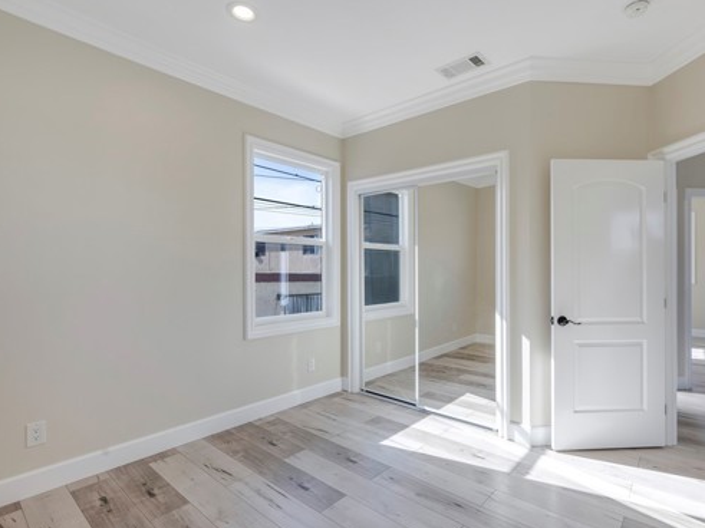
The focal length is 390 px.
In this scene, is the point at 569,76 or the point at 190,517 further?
the point at 569,76

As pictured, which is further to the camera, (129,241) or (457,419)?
(457,419)

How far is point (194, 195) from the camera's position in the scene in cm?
294

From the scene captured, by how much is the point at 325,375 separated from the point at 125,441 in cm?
170

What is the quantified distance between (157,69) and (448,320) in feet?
12.6

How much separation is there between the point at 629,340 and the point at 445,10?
7.95 feet

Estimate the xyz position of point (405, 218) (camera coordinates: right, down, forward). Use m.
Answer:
(0.60, -0.50, 4.27)

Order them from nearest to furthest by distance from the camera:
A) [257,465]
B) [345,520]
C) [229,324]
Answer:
[345,520] < [257,465] < [229,324]

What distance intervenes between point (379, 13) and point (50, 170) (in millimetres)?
2068

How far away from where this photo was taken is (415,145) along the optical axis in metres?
3.42

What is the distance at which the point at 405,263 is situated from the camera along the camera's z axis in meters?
4.40

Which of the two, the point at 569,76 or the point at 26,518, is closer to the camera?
the point at 26,518

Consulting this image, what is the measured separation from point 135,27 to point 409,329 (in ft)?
11.4

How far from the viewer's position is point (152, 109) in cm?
275

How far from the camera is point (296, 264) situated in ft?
12.2

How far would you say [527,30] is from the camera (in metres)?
2.31

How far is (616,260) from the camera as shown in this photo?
252 cm

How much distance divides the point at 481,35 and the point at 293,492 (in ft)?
9.71

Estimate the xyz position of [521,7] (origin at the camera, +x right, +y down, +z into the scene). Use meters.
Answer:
(0.95, -1.43, 2.11)

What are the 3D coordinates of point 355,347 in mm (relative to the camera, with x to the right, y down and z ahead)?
(46, 850, 3939)

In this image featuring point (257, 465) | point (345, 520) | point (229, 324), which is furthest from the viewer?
point (229, 324)

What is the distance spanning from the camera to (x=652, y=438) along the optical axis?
252 cm

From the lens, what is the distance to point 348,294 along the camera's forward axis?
3.94 meters
